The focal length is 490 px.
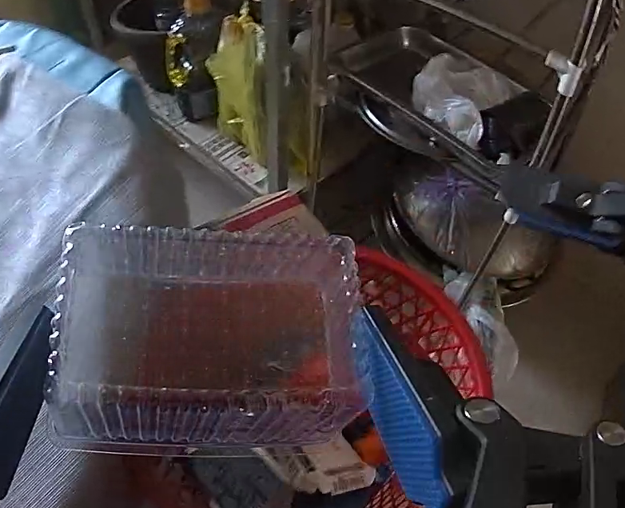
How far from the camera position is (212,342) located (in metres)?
0.10

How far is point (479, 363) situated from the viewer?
323mm

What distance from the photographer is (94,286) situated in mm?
99

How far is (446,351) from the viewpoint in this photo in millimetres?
354

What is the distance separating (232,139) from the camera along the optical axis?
37.22 inches

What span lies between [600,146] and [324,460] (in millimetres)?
773

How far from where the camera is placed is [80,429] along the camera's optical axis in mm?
96

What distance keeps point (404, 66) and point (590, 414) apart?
0.65 metres

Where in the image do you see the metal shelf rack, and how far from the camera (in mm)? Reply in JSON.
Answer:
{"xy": [562, 72], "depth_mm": 415}

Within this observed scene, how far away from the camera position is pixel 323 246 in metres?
0.12

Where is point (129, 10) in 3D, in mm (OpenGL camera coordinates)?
(-418, 579, -1002)

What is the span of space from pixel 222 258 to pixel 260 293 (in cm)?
1.2

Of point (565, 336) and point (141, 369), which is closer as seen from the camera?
point (141, 369)

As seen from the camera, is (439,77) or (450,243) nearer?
(439,77)

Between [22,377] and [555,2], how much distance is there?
2.275 feet

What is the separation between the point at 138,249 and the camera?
0.11 m

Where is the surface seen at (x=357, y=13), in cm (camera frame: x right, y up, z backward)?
(11.0, 47.9, -91.3)

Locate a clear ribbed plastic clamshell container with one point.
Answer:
[205,329]

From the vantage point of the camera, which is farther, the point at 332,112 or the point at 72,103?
the point at 332,112
